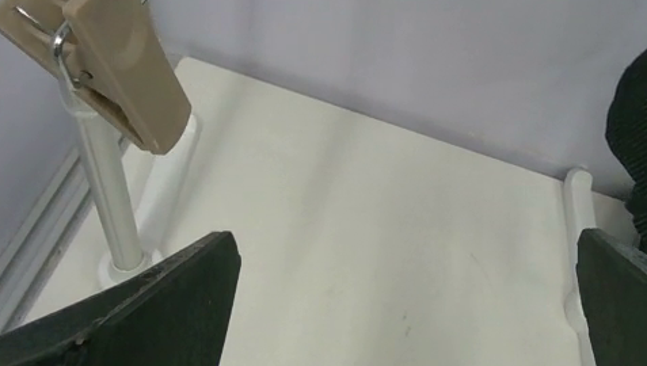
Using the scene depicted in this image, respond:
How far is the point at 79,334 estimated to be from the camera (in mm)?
90

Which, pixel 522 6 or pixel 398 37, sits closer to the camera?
pixel 522 6

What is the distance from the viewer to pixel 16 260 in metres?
0.610

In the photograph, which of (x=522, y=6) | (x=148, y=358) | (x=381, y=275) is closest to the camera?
(x=148, y=358)

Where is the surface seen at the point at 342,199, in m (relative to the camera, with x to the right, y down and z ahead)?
(0.023, 0.018, 0.658)

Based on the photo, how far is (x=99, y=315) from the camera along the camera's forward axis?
9.8 cm

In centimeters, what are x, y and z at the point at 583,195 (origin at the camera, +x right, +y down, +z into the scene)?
(32.4, 1.6, 69.2)

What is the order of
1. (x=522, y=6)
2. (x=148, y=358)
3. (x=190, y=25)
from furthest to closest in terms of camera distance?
1. (x=190, y=25)
2. (x=522, y=6)
3. (x=148, y=358)

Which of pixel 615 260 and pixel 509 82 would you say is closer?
pixel 615 260

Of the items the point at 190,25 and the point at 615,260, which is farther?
the point at 190,25

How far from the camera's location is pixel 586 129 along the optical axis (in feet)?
2.167

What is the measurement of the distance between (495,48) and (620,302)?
0.534 metres

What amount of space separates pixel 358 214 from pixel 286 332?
0.152m

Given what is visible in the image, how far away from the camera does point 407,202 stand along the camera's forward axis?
67.0 cm

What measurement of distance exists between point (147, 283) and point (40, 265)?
0.536 meters

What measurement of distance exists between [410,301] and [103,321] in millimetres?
537

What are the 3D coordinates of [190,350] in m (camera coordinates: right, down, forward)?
(-0.026, 0.033, 0.122)

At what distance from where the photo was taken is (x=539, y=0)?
54.2 centimetres

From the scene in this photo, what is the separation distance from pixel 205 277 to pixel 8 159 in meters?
0.521

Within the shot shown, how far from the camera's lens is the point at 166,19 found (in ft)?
2.295

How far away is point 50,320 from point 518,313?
59.0 centimetres

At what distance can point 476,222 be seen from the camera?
0.672m

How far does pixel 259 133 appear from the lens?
68.8 centimetres
